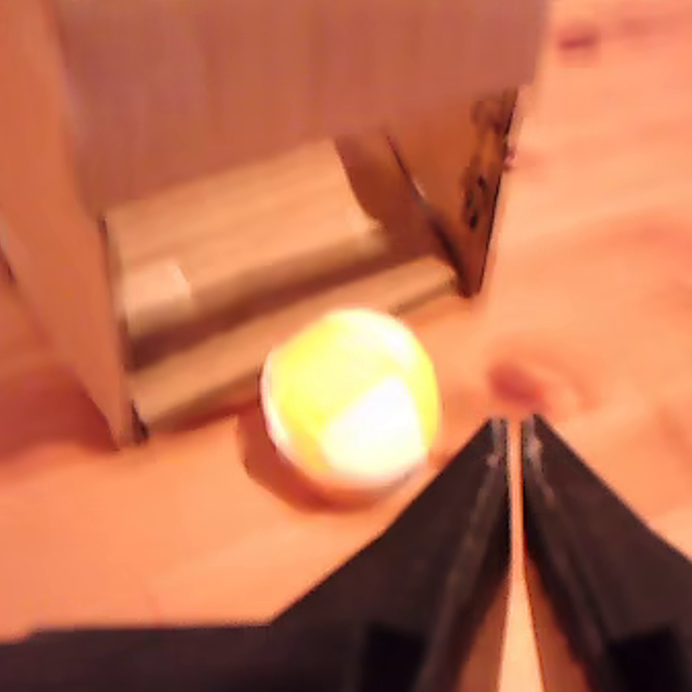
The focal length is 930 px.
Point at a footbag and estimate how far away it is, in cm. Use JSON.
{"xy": [351, 398], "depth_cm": 29.0}
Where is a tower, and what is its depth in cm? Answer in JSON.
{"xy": [233, 68], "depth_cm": 23.8}
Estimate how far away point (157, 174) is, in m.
0.24
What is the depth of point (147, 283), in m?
0.33
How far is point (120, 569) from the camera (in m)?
0.28
